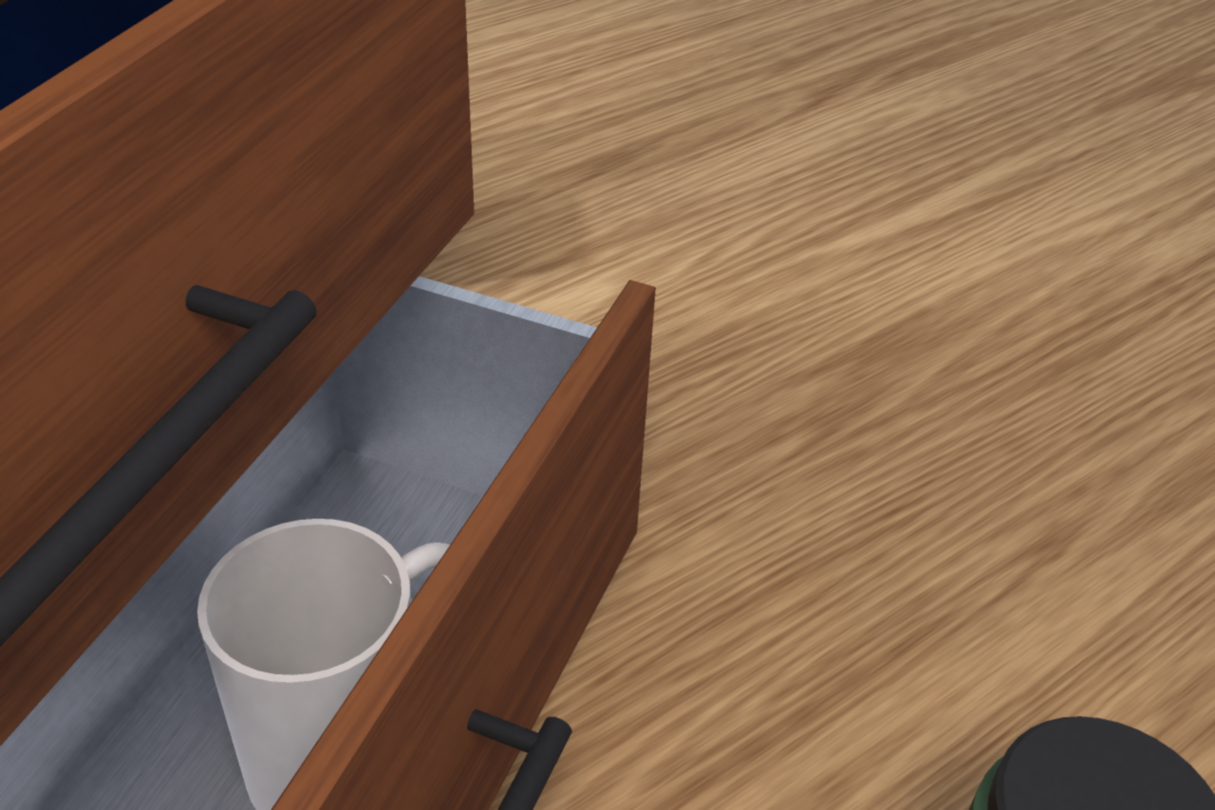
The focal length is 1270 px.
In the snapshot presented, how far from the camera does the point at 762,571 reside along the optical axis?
63.3cm

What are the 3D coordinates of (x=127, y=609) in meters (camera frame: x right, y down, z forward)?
(-0.199, 0.085, 0.526)

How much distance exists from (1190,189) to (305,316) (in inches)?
29.72

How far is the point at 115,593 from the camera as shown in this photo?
37.9 centimetres

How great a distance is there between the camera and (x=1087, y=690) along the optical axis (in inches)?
23.12

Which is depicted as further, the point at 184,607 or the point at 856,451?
the point at 856,451

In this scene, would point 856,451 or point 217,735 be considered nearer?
point 217,735

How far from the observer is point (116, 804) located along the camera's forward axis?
0.52 m

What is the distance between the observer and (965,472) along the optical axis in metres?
0.69

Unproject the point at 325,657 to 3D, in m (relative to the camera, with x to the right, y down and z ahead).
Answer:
(-0.121, 0.108, 0.544)

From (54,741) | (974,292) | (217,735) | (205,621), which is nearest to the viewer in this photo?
(205,621)

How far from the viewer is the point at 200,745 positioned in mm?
538

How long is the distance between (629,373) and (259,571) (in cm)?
16.9

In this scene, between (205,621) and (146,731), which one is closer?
(205,621)

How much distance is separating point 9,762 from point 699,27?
805mm

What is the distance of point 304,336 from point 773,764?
0.907ft

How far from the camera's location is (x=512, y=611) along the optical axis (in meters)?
0.47

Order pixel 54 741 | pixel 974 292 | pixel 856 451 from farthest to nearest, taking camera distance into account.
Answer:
1. pixel 974 292
2. pixel 856 451
3. pixel 54 741

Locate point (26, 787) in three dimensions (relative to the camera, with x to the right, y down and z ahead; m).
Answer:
(-0.227, 0.149, 0.495)

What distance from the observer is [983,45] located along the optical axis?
3.504ft

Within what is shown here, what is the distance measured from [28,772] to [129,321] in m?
0.24

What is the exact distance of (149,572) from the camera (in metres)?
0.39

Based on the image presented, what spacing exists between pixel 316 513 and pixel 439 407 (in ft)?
0.28
